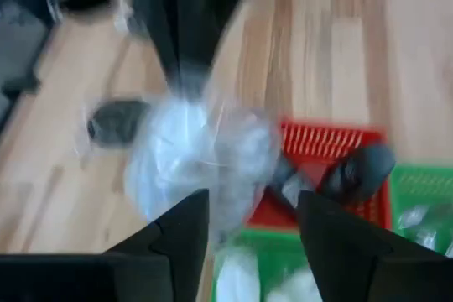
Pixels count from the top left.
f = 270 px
Query: camera frame: the location of the red basket seen at column 315, row 143 relative to the green tray seen at column 276, row 247, as left/right, up/down, forward/back distances? Measure in mm. Positive means right and up and forward.
Result: 50, 104, 34
Query: Toward which side of the photo does the green basket seen at column 433, row 185 have to be moved to sit in line with the gripper?
Result: left
Query: Image-space vertical direction needed to move the green basket seen at column 433, row 185 onto the green tray seen at column 276, row 247: up or down?
Result: down
